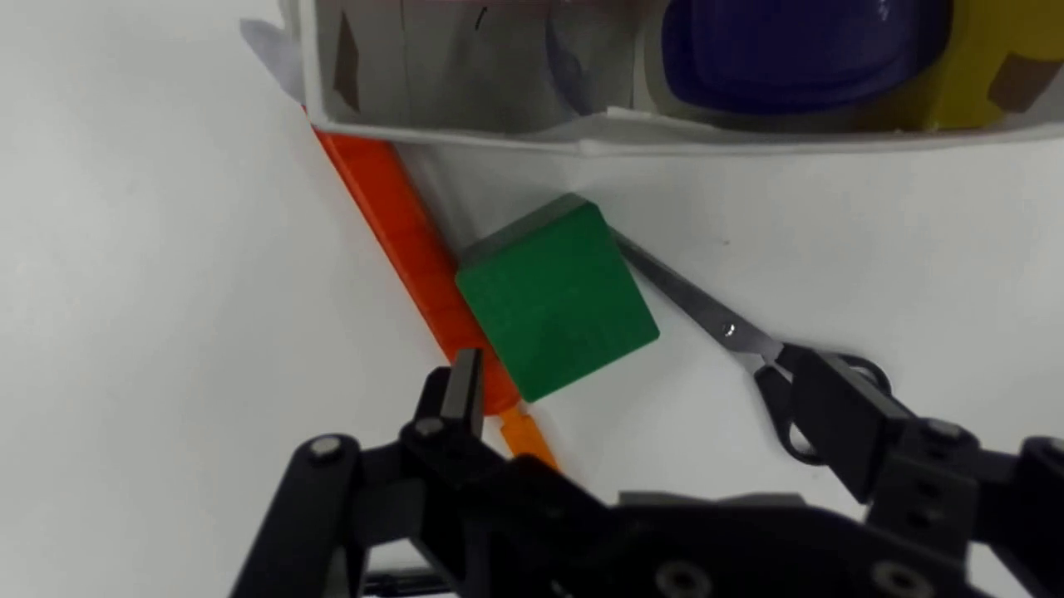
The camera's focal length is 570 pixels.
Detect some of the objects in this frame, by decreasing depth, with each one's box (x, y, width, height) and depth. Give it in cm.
black scissors: [613, 231, 278, 235]; 23.6 cm
orange plastic tool: [315, 130, 242, 338]; 19.9 cm
green block: [456, 194, 203, 208]; 17.8 cm
blue plastic container: [662, 0, 290, 114]; 15.7 cm

